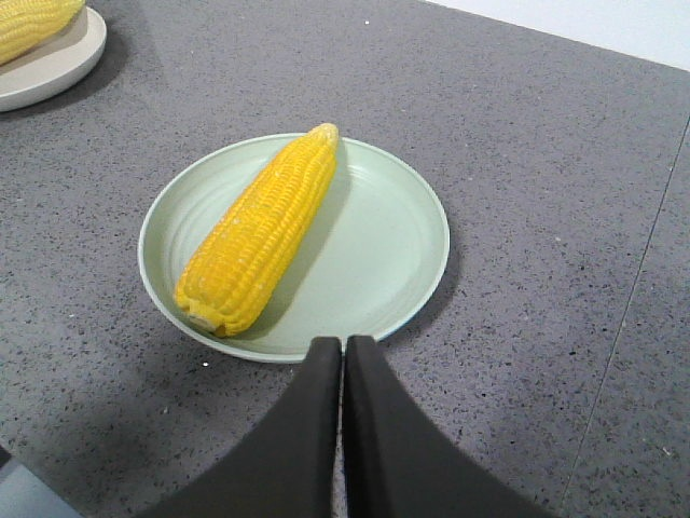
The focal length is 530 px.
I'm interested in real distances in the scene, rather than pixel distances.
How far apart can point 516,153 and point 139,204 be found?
0.908 ft

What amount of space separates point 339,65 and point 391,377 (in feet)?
1.44

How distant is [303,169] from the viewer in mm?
338

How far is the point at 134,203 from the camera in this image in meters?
0.37

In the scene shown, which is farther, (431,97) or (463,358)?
(431,97)

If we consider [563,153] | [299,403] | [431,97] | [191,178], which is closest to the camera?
[299,403]

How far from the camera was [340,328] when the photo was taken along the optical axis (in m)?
0.29

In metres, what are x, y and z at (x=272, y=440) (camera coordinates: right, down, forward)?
(-0.011, 0.028, 0.077)

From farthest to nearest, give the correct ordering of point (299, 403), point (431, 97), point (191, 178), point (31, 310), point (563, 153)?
point (431, 97), point (563, 153), point (191, 178), point (31, 310), point (299, 403)

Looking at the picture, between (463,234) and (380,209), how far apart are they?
0.186 feet

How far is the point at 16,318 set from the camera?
304mm

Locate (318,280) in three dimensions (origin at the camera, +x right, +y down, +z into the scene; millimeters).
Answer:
(-17, 22, 317)

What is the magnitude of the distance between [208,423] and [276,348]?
49 mm

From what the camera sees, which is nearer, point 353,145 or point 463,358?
point 463,358

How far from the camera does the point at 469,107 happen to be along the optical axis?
0.45 metres

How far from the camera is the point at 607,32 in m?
0.55

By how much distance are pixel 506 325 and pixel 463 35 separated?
342 mm

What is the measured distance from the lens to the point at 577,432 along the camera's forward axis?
0.26 meters

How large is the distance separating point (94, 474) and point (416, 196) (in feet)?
0.78

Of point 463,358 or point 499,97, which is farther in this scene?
point 499,97

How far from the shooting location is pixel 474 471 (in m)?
0.07

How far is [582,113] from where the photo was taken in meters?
0.45

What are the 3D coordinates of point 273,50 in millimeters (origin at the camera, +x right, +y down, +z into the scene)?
(-70, -184, 510)
